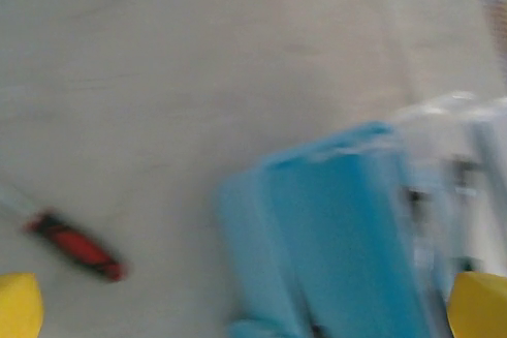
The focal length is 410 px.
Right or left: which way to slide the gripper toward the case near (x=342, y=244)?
Right.

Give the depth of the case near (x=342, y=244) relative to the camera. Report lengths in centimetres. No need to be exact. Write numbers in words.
Thirty-seven centimetres.

